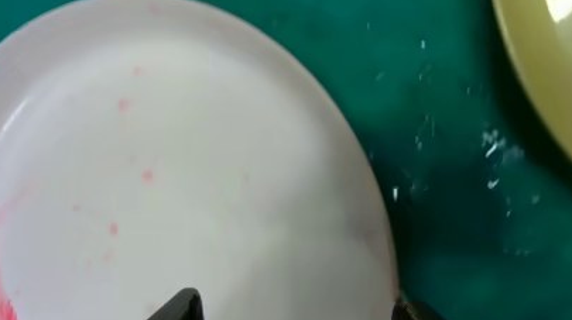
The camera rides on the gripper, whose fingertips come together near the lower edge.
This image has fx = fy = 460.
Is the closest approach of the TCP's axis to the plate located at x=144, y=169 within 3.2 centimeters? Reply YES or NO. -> NO
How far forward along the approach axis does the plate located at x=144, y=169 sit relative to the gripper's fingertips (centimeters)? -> 7.9 centimeters
